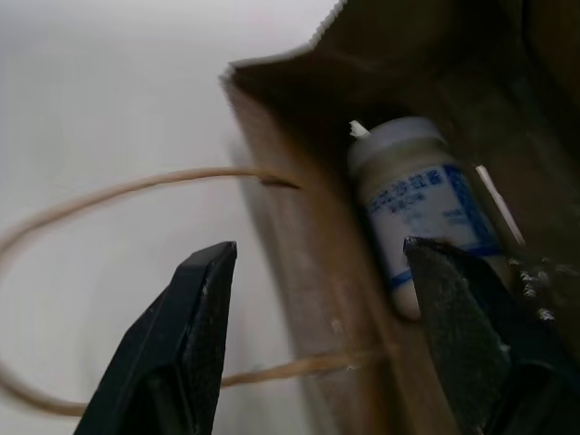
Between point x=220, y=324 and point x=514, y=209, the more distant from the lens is point x=514, y=209.
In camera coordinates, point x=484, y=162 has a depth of 18.8 centimeters.
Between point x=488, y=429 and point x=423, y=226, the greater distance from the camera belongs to point x=423, y=226.
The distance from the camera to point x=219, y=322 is 7.9 centimeters.
